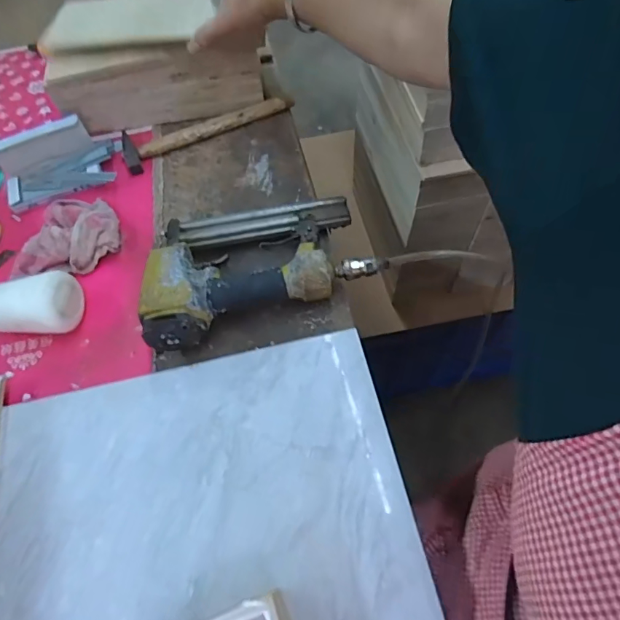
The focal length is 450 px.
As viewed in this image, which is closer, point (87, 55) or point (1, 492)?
point (1, 492)

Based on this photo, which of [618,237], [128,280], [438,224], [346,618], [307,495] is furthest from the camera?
[438,224]

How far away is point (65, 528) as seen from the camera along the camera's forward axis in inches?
15.27

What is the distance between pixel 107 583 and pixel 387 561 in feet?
0.739

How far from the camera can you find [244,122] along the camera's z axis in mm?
627

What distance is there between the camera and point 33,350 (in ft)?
1.625

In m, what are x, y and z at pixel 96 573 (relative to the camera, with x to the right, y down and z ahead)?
(-0.174, 0.213, 0.368)

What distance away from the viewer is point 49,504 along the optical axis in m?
0.398

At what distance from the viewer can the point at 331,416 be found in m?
0.417

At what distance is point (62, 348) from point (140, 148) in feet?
0.957

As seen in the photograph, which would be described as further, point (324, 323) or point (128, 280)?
point (128, 280)

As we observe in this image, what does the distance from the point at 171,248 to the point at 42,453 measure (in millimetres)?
230

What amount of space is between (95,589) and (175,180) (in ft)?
1.522

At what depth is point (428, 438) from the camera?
1.000m

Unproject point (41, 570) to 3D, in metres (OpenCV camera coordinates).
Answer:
(-0.222, 0.215, 0.374)

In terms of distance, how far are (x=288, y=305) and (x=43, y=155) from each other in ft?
1.397

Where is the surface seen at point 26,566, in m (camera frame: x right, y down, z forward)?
(-0.236, 0.213, 0.377)

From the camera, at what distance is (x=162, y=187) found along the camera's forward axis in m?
0.595

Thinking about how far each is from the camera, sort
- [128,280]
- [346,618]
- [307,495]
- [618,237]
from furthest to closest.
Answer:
1. [128,280]
2. [307,495]
3. [346,618]
4. [618,237]

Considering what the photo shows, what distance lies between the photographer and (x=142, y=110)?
625 millimetres

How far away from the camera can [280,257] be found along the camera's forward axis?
1.702 ft

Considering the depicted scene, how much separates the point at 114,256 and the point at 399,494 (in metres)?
0.414

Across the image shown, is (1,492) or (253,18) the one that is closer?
(1,492)
